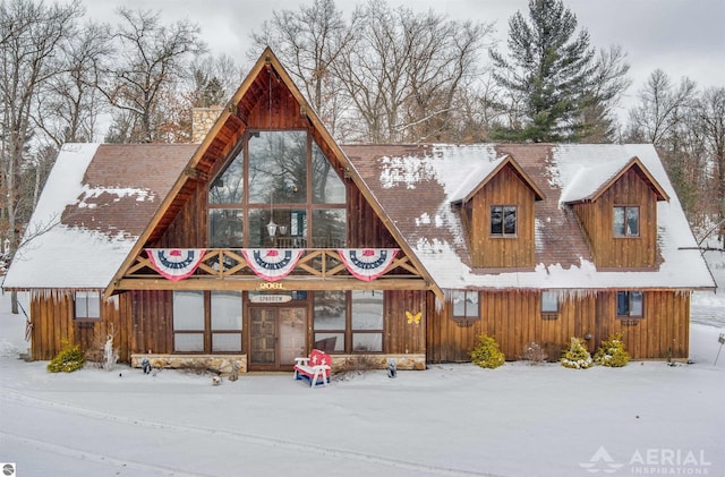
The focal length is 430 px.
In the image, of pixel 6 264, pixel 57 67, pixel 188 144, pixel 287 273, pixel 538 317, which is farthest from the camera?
pixel 6 264

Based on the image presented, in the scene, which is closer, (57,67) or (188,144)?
(188,144)

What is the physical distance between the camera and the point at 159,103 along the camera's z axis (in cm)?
2673

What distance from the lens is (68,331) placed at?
12.0 metres

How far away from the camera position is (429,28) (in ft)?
88.1

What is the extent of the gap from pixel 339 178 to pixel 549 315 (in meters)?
7.27

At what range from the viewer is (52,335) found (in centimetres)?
1202

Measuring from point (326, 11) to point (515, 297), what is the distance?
73.5 feet

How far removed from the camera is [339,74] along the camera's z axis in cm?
2641

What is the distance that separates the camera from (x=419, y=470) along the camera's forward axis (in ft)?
22.1

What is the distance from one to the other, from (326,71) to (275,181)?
17.1 meters

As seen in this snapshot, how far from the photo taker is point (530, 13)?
25.4 meters

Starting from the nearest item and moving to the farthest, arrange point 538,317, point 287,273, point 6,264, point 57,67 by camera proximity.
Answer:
point 287,273
point 538,317
point 57,67
point 6,264

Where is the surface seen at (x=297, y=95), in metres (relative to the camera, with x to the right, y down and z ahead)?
(-1.56, -3.42, 10.29)

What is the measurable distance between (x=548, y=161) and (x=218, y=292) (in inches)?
463

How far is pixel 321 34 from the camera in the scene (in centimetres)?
2675

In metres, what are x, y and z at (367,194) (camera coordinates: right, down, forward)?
(0.12, -1.07, 10.41)

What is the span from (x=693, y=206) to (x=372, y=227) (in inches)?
1075

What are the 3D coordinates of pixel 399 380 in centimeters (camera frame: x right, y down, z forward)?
(94, 362, 1098)

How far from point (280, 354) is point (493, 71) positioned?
72.9 feet

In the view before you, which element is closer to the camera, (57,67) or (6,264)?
(57,67)

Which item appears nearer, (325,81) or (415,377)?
(415,377)

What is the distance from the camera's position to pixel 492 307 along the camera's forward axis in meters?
12.5
